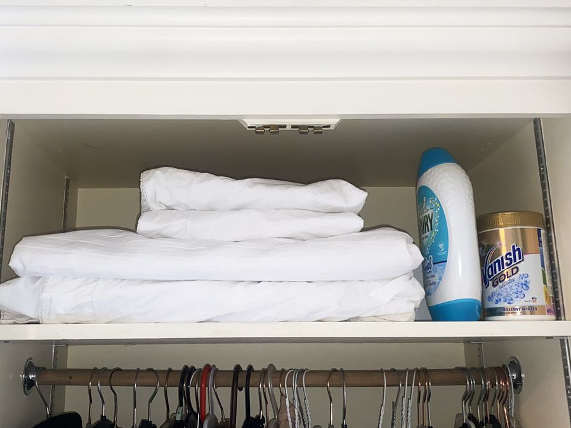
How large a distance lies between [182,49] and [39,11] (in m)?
0.17

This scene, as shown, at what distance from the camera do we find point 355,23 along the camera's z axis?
2.18 feet

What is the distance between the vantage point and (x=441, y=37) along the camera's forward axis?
0.67 meters

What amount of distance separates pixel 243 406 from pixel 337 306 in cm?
48

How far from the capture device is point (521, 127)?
847mm

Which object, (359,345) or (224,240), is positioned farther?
(359,345)

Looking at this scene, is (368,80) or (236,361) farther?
(236,361)

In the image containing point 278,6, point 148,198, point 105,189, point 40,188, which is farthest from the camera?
point 105,189

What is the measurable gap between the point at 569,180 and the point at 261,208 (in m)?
0.41

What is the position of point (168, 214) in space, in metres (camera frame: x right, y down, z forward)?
(-0.16, 0.00, 0.76)

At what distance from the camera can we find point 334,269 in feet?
2.31

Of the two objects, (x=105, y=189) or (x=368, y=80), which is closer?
(x=368, y=80)

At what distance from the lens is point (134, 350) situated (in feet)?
3.56

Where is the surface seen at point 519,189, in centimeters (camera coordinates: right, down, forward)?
(38, -4, 90)

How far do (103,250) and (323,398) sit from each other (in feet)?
1.86

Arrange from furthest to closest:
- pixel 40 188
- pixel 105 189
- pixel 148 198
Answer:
pixel 105 189 > pixel 40 188 > pixel 148 198

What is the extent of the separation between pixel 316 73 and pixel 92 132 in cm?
36

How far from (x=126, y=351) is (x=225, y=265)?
494 millimetres

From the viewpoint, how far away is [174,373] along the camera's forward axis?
0.85 metres

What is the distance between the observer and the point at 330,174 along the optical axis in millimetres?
1067

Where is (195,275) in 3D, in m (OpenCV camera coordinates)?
(-0.11, 0.08, 0.70)

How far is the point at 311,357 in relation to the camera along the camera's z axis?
1.09 meters

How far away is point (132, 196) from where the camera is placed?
1.16 m
